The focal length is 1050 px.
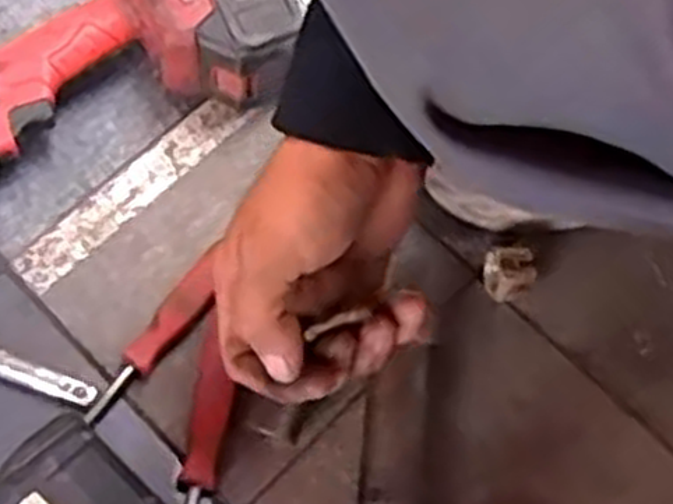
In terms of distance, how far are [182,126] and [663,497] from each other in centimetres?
35.5

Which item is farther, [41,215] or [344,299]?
[41,215]

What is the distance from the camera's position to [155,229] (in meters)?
0.637

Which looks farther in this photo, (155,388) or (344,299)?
(155,388)

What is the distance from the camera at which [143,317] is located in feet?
2.009

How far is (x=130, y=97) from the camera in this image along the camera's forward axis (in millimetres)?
666

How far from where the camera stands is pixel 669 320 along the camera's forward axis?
25.61 inches

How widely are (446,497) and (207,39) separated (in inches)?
11.48

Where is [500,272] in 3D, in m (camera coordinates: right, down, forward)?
(0.095, 0.012, 0.628)

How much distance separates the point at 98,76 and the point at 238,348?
27.1cm

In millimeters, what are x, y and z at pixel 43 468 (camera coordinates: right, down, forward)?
(-130, 96, 463)

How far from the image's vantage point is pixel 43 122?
2.012ft

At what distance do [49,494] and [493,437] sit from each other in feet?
0.871

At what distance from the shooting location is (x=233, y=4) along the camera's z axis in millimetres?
613

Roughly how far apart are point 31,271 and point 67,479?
0.186 meters

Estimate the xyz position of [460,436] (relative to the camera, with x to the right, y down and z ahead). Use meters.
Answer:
(0.069, 0.103, 0.612)

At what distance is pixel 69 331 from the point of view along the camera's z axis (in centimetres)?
60.1

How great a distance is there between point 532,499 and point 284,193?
0.264 metres

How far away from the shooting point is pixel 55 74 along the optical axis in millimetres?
617

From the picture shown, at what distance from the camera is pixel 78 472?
1.528 feet
